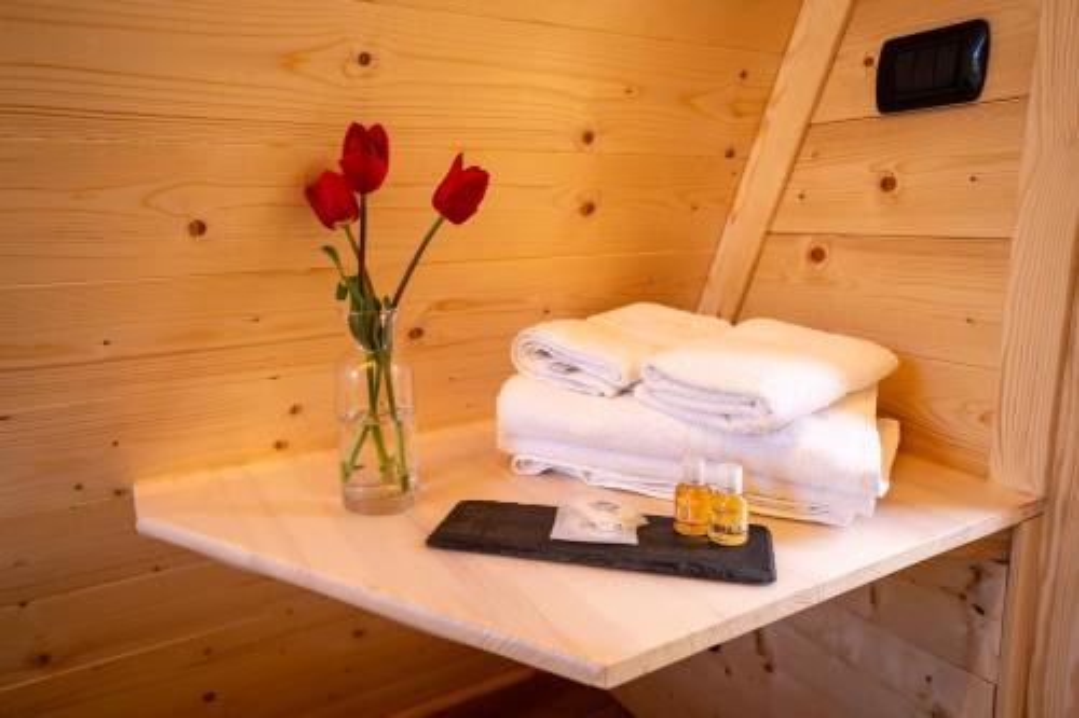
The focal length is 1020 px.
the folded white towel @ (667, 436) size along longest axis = 34cm
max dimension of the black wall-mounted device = 11cm
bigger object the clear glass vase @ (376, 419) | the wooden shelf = the wooden shelf
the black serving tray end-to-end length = 26cm
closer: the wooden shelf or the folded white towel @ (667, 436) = the wooden shelf
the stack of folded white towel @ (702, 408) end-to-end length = 36cm
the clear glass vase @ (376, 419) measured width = 7cm
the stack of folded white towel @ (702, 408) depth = 90cm
